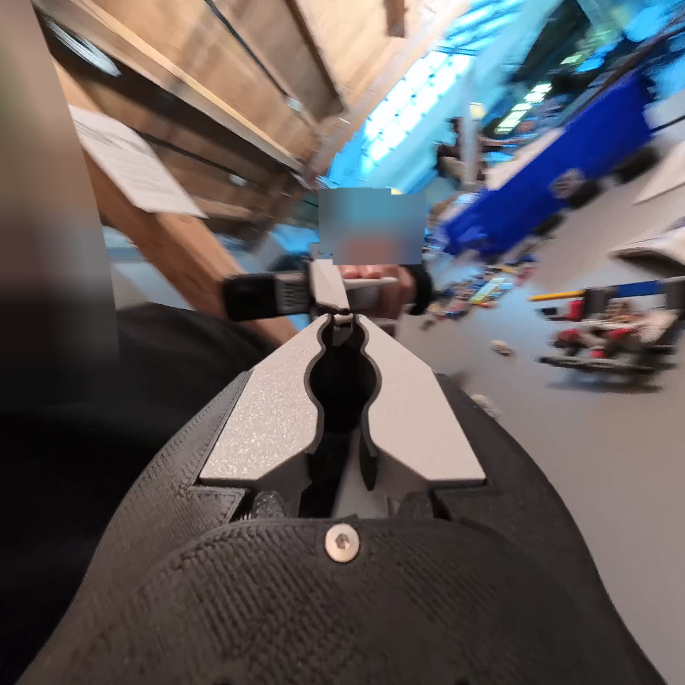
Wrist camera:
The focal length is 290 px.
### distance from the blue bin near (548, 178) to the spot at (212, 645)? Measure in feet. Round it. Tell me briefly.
I'd say 2 ft.

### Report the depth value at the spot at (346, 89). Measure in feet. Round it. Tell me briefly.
The camera is 15 ft from the spot at (346, 89).

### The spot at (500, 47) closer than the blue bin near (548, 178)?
No

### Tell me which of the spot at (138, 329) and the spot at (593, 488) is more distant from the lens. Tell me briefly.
The spot at (138, 329) is deeper.

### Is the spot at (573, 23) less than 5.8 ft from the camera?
No

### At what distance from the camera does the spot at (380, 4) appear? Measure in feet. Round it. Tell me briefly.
About 12 ft from the camera.

